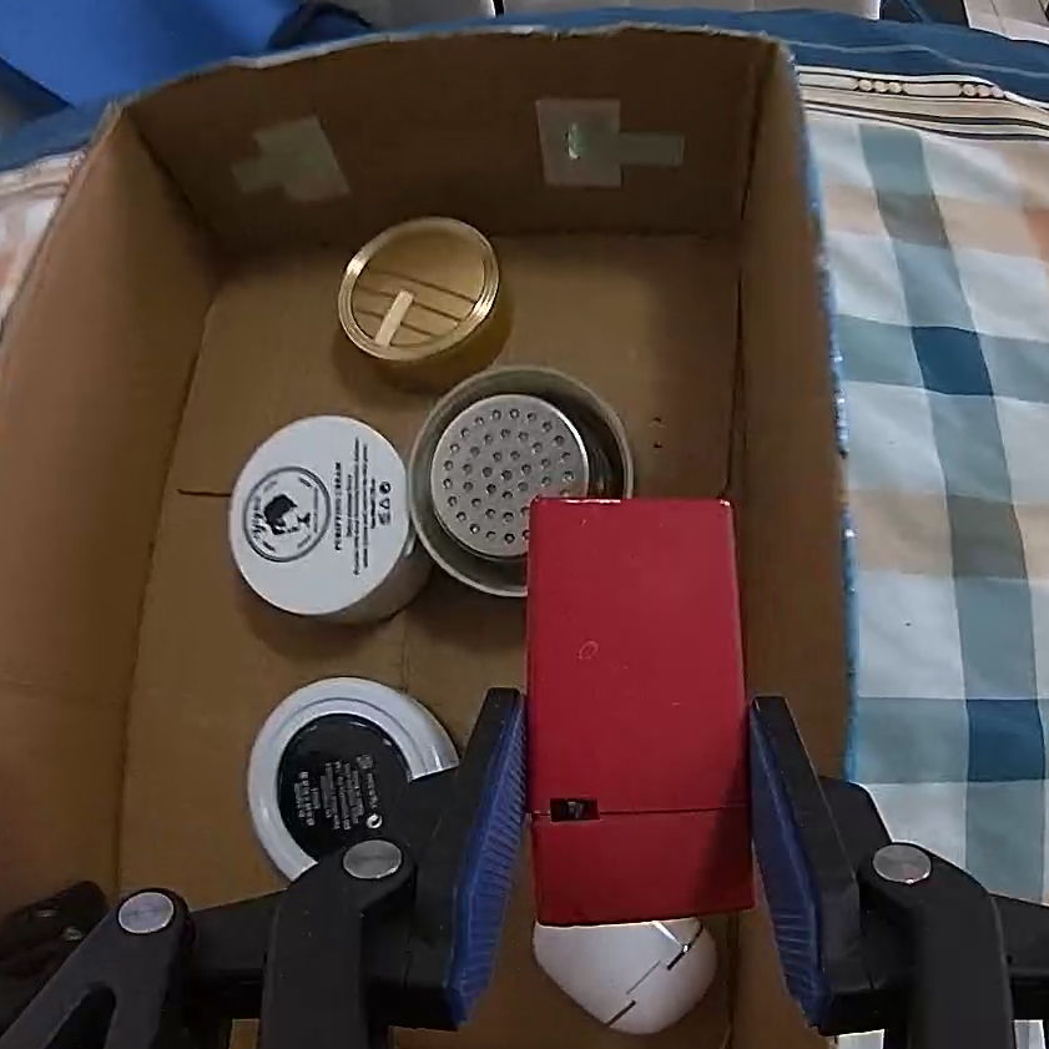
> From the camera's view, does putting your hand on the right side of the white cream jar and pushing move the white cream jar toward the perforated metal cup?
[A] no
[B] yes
[A] no
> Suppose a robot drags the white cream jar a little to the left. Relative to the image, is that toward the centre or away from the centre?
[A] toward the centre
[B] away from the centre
[B] away from the centre
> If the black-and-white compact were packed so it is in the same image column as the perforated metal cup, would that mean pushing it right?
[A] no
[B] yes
[B] yes
